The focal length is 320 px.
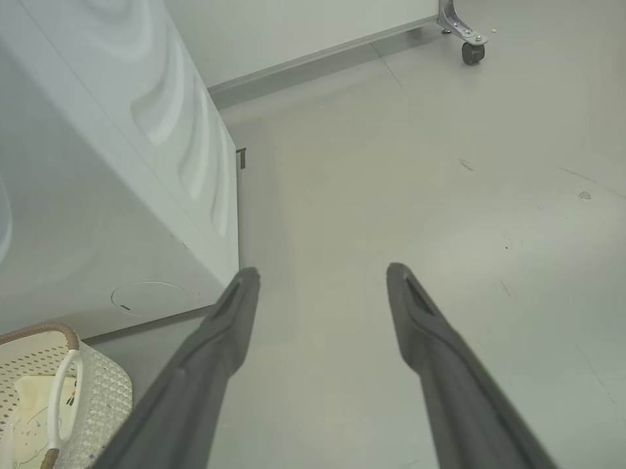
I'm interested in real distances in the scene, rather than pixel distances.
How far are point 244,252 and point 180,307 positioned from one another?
0.479ft

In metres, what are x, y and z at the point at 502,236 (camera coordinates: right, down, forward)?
(0.301, 0.003, 0.498)

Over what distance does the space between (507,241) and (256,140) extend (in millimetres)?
600

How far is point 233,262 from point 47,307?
26.0cm

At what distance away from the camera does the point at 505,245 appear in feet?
1.601

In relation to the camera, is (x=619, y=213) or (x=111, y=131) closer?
(x=111, y=131)

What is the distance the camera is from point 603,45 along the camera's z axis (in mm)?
731

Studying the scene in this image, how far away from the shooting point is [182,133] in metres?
0.477

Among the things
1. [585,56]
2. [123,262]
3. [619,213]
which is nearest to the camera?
[123,262]

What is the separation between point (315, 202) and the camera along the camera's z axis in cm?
63.5

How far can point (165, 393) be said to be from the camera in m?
0.063

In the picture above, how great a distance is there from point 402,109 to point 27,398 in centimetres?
88.4

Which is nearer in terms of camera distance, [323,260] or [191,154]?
[191,154]

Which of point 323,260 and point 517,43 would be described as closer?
point 323,260

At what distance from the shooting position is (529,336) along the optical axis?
1.321ft

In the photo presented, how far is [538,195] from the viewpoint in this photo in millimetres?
526

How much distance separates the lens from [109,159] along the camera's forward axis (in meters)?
0.297

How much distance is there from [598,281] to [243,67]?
0.878m

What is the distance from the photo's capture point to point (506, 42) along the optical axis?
0.816 m

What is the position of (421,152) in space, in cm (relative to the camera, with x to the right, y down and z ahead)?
(22.2, -16.7, 65.1)

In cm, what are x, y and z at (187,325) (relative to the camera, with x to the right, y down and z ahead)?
(-20.7, 15.1, 53.5)

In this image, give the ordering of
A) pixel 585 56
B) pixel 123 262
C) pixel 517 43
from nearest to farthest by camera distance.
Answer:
pixel 123 262, pixel 585 56, pixel 517 43

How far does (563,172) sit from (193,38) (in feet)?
2.770
